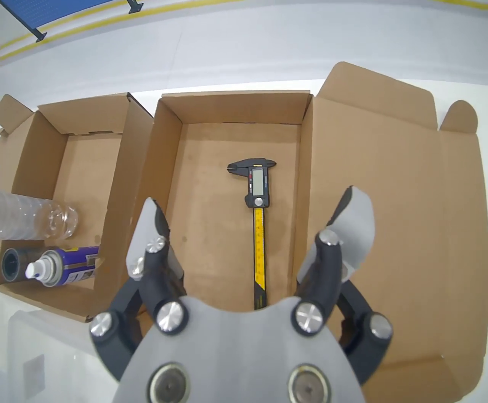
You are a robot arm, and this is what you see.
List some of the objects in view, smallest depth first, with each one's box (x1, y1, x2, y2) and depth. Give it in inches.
1. purple spray can: [26, 246, 98, 287], 7.7 in
2. brown cardboard box: [90, 63, 488, 403], 7.9 in
3. digital caliper: [227, 158, 276, 310], 10.5 in
4. brown cardboard box: [0, 93, 153, 321], 13.3 in

